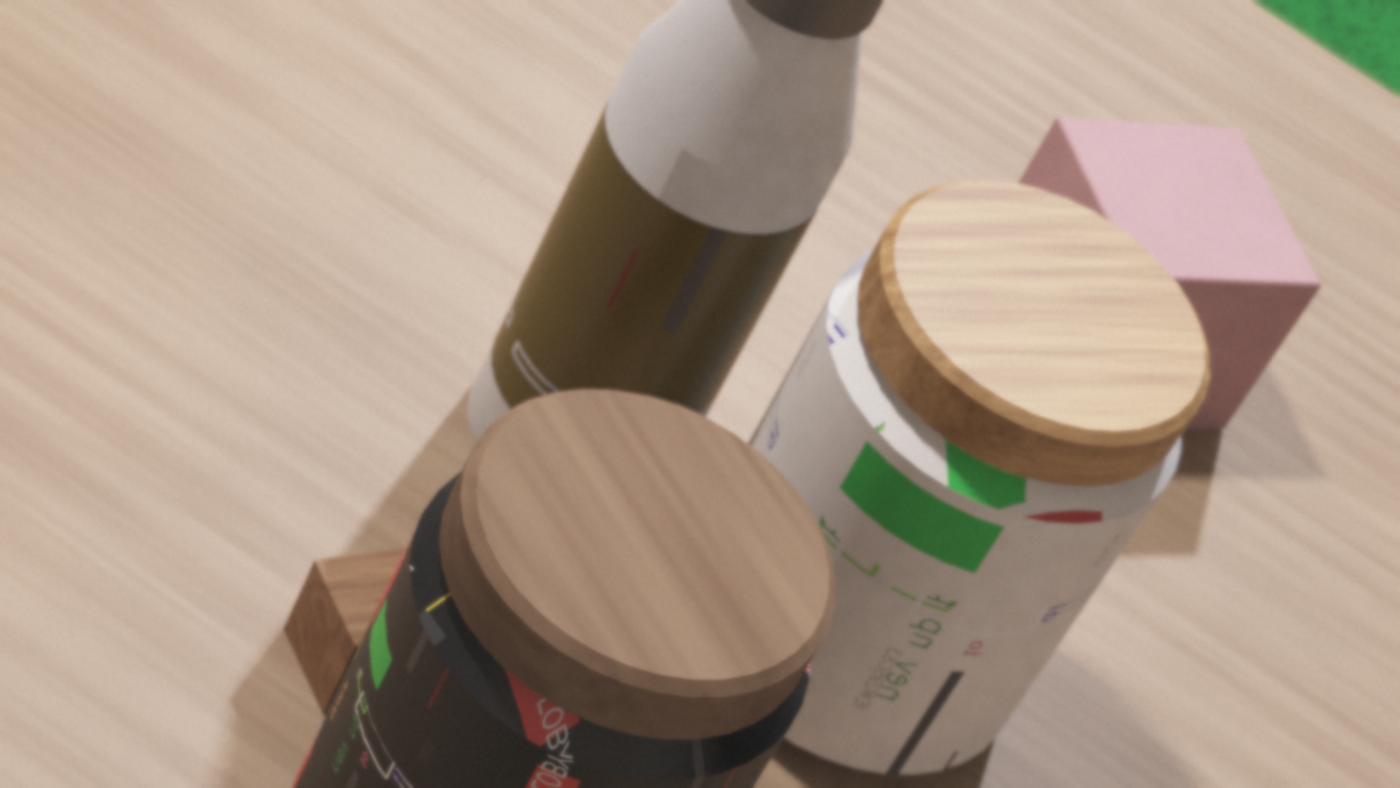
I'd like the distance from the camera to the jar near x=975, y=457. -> 0.676 meters
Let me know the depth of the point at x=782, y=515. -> 0.629 meters
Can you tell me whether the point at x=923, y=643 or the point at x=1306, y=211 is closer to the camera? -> the point at x=923, y=643
